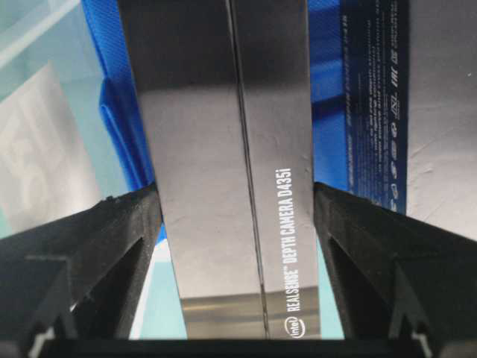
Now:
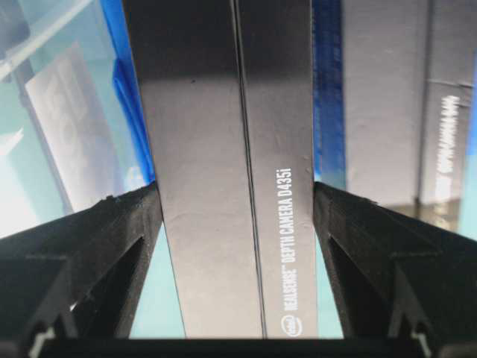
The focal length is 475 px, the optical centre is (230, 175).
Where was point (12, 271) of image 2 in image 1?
on the gripper
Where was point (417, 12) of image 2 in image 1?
out of view
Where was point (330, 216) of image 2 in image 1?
on the gripper
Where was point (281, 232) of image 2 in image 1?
moved
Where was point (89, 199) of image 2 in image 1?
hidden
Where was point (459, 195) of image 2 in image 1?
out of view
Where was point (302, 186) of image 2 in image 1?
moved
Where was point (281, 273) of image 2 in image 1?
moved
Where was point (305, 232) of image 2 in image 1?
moved
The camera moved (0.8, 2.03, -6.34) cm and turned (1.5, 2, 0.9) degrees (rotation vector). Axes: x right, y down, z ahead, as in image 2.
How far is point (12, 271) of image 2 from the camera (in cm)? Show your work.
Same point in image 1: it moves with the camera, so can't triangulate
Depth ≈ 9.1 cm
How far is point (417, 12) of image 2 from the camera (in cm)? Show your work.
Same point in image 1: out of view, so can't triangulate
Depth ≈ 18.0 cm
